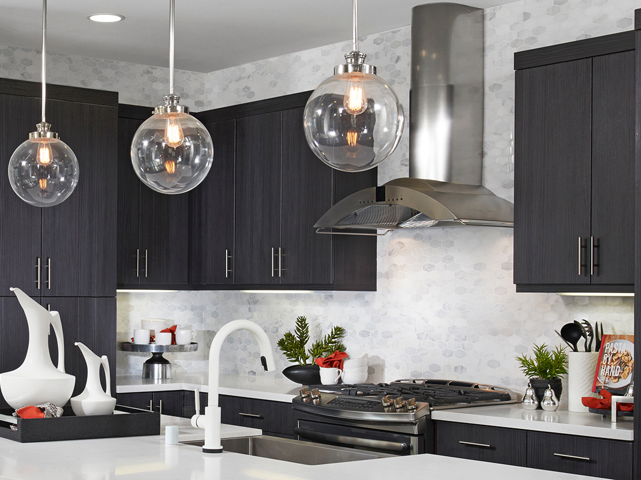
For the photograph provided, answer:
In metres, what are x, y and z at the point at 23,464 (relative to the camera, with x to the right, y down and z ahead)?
(-0.81, 0.61, 2.38)

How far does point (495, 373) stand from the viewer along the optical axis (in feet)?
13.8

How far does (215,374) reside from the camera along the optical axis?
252 centimetres

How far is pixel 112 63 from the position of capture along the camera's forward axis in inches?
218

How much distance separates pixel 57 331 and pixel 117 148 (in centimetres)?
209

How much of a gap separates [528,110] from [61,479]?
2.50 metres

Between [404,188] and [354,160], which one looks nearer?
[354,160]

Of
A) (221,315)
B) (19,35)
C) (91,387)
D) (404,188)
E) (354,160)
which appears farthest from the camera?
(221,315)

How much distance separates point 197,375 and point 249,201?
1.27 m

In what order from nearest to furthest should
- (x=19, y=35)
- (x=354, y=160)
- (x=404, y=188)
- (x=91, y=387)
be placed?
(x=354, y=160)
(x=91, y=387)
(x=404, y=188)
(x=19, y=35)

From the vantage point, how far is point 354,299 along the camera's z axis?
4.95m

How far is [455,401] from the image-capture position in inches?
149

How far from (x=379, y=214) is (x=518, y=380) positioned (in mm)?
1034

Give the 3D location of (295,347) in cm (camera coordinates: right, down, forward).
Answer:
(-14, 62, 504)

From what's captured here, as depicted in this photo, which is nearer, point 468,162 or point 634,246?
point 634,246

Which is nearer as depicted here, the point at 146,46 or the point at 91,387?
the point at 91,387

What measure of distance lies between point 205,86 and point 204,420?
351 centimetres

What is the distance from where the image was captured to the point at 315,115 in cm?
201

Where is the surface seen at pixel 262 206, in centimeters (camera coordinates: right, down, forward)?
(-33, -19, 501)

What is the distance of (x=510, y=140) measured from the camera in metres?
4.20

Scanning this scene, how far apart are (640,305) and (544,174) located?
79 centimetres

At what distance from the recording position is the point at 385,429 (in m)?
3.77

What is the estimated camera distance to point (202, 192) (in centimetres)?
543
